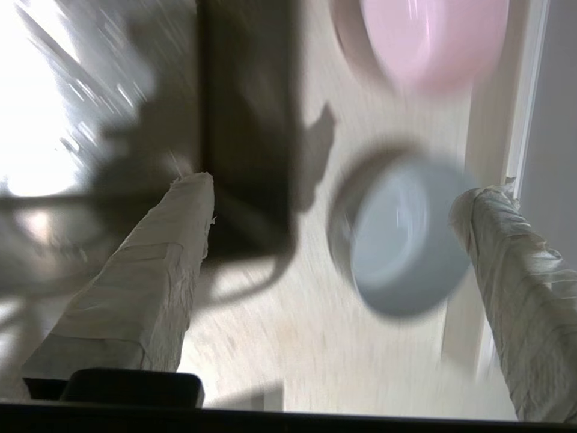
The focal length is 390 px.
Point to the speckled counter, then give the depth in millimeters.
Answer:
(276, 336), 288 millimeters

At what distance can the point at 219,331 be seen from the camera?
267 millimetres

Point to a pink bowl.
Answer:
(433, 36)

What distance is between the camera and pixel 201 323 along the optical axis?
0.853ft

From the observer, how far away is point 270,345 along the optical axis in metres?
0.287

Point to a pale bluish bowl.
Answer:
(406,237)

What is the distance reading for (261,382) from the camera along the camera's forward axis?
0.947 ft

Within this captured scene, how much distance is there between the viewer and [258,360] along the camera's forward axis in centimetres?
28.4

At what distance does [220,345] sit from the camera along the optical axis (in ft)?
0.882

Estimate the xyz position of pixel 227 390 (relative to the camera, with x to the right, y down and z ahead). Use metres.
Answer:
(-0.043, 0.124, 0.277)

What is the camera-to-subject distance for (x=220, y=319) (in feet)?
0.872

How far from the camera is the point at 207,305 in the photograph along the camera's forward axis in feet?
0.853
